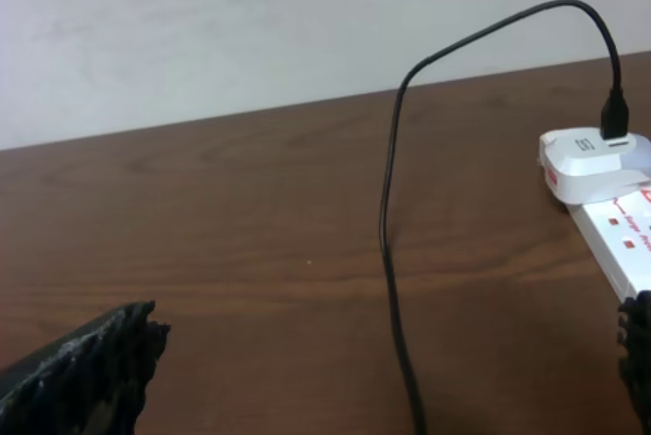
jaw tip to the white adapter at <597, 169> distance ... 268 millimetres
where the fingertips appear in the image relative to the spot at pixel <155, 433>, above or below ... above
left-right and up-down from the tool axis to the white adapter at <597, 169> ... right: 146 millimetres, down: 60 millimetres
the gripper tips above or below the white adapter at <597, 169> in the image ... below
